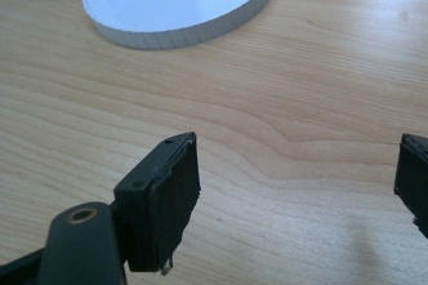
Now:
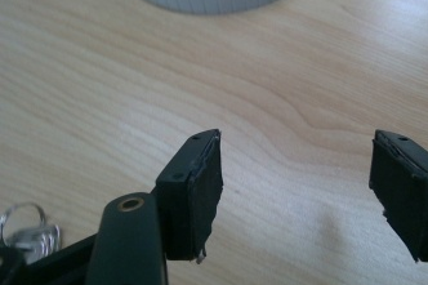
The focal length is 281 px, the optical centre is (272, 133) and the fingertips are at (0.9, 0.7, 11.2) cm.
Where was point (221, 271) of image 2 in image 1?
out of view
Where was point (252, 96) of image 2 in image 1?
[226, 119]
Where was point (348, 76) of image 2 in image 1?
[321, 86]
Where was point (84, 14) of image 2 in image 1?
[55, 66]
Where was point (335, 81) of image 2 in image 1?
[309, 93]
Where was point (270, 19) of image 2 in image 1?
[238, 44]
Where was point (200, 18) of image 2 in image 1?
[169, 52]
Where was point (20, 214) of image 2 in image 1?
out of view
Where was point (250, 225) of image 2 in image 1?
[236, 253]
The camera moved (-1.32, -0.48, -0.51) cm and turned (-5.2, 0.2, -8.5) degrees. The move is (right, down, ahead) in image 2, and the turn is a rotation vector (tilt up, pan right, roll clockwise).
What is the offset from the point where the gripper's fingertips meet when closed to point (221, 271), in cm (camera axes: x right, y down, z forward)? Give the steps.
Match in image 1: out of view, so can't triangulate
Depth ≈ 12.7 cm
Right of the camera = (x - centre x) × depth / focal length = (221 - 272) × 12.7 / 281 = -2.3 cm
Down from the camera = (y - centre y) × depth / focal length = (271 - 133) × 12.7 / 281 = 6.2 cm
Offset = (right, down, depth) - fingertips = (-2.3, 6.2, 12.7) - (0.9, 0.7, 11.2) = (-3.2, 5.5, 1.5) cm
Between the fingers? no
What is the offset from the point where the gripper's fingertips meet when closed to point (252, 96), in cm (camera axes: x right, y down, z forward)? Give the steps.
Match in image 1: (226, 119)
Lens distortion: small
With the camera's turn undone = (226, 119) rotated by (5.2, -0.2, 8.5) degrees = (229, 87)
Shift in x = 229 - 252 = -23 px
Pixels from centre = 229 - 272 = -43 px
Depth = (focal length × move right - pixels from centre × move ahead) / shift = (281 × (-1.32) - (-43) × (-0.51)) / (-23) = (-370.92 - 21.93) / (-23) = -392.85 / (-23) = 17.1 cm
Right of the camera = (x - centre x) × depth / focal length = (252 - 272) × 17.1 / 281 = -1.2 cm
Down from the camera = (y - centre y) × depth / focal length = (96 - 133) × 17.1 / 281 = -2.3 cm
Offset = (right, down, depth) - fingertips = (-1.2, -2.3, 17.1) - (0.9, 0.7, 11.2) = (-2.1, -3.0, 5.9) cm
Between the fingers? no
